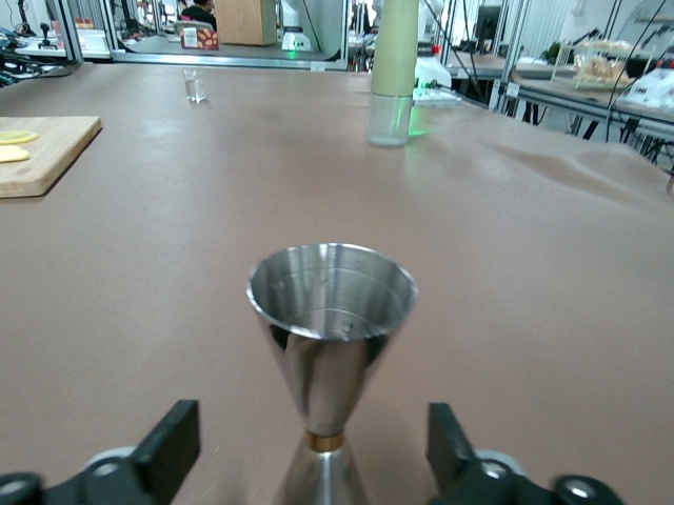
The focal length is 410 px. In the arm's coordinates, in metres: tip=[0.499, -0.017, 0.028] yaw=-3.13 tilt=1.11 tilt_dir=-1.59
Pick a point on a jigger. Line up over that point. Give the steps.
Jigger: pixel (331, 347)
Going straight down, the gripper lands at: (315, 411)
Gap right in the image ≈ 0.006 m
Gap up in the image ≈ -0.028 m (measured parallel to the ground, though from here the point appears above the landing spot)
Image right, in the arm's axes = (cos(yaw), sin(yaw)) = (cos(-3.13), sin(-3.13)) = (-1.000, -0.012)
Image up, in the arm's axes = (-sin(yaw), cos(yaw)) = (0.012, -1.000)
Move = gap right × image right + gap up × image up = 0.006 × (-1.000, -0.012) + (-0.028) × (0.012, -1.000) = (-0.006, 0.028) m
Goal = tip + move = (0.499, -0.017) + (-0.006, 0.028) = (0.493, 0.011) m
Distance to move = √((-0.006)² + 0.028²) = 0.029 m
Lined up before moving (within 0.02 m)? 0.029 ≥ 0.02, so no
